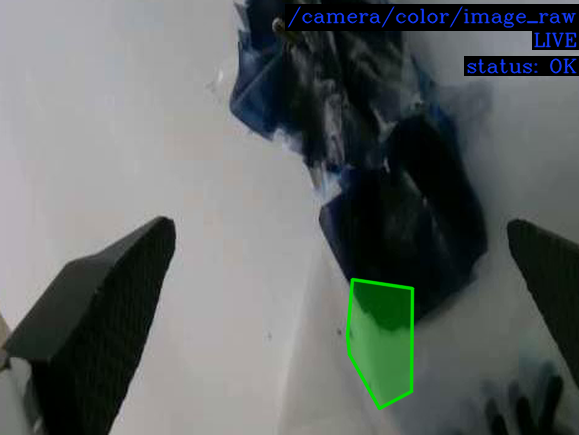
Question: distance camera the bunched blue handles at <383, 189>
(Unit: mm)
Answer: 134

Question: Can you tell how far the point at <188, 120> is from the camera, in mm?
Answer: 223

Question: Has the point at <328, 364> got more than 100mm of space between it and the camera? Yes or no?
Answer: yes

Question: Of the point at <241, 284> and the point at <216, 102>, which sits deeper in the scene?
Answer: point at <241, 284>

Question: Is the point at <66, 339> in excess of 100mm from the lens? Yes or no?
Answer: no

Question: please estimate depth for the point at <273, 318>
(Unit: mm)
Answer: 231

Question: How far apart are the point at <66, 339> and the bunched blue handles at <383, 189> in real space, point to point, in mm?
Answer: 97

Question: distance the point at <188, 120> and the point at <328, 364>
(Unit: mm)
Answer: 123

